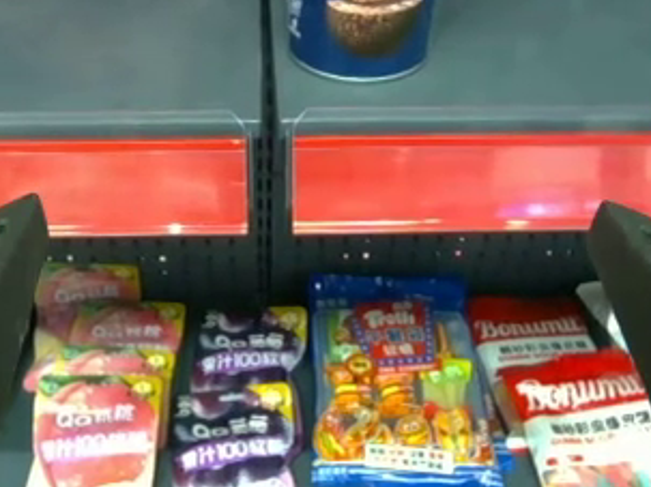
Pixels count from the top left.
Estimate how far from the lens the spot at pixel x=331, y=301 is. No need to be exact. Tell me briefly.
The camera is 0.69 m from the spot at pixel x=331, y=301.

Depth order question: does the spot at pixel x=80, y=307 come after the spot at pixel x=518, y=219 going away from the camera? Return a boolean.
True

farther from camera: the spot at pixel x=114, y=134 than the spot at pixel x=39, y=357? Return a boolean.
False

